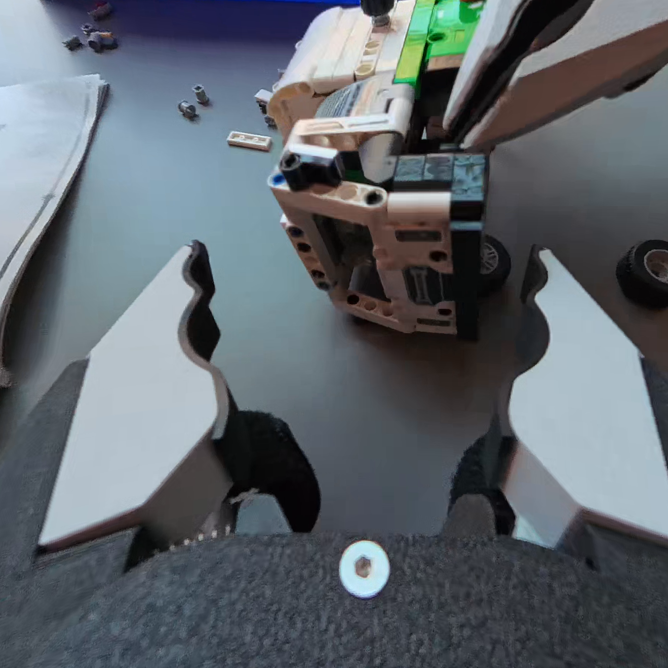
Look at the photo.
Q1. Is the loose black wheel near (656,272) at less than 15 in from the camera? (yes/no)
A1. yes

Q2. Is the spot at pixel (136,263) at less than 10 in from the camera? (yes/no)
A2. yes

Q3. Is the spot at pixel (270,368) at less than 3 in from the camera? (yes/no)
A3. no

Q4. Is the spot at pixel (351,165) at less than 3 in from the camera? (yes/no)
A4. no

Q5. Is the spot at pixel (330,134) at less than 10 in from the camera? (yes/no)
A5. yes

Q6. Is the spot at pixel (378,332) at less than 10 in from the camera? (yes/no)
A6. yes

